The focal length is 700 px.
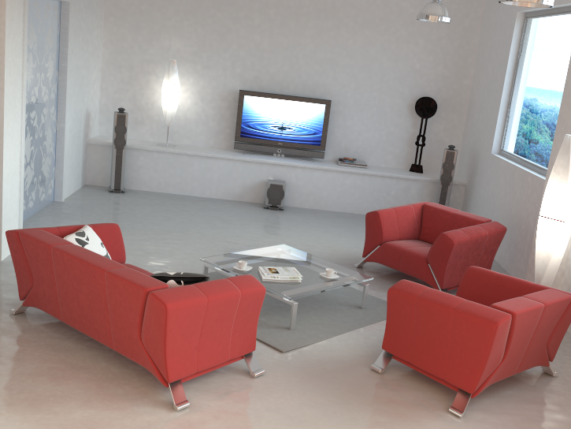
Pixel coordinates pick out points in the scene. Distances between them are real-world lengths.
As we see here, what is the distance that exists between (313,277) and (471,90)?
18.1 feet

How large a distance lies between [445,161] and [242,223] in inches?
119

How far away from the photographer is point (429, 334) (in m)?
4.85

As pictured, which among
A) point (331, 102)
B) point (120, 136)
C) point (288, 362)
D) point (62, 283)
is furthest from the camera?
point (331, 102)

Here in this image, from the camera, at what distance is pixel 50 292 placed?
4.96 m

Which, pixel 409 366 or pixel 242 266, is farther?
pixel 242 266

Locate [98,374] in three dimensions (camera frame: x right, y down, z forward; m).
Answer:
(-1.24, 1.06, 4.60)

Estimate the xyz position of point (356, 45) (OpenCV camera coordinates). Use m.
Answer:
(1.05, -2.49, 10.32)

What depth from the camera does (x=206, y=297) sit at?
14.2ft

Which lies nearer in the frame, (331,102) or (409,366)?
(409,366)

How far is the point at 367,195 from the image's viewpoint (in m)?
10.2

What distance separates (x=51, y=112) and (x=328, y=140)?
161 inches

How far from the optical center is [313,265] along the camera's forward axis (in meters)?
6.53

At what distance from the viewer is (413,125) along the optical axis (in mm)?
10600

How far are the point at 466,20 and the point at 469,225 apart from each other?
14.0 ft

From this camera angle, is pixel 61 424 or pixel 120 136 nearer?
pixel 61 424

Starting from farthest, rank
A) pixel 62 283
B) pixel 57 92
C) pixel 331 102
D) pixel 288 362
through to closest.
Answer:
pixel 331 102 > pixel 57 92 > pixel 288 362 > pixel 62 283

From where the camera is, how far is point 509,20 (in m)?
9.06

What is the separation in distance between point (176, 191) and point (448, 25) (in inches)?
184

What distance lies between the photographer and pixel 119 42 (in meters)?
10.3

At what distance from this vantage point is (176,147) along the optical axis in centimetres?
1021

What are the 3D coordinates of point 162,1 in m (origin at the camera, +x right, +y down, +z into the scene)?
(-1.78, -3.07, 10.15)

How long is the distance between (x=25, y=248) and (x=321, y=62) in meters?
6.38
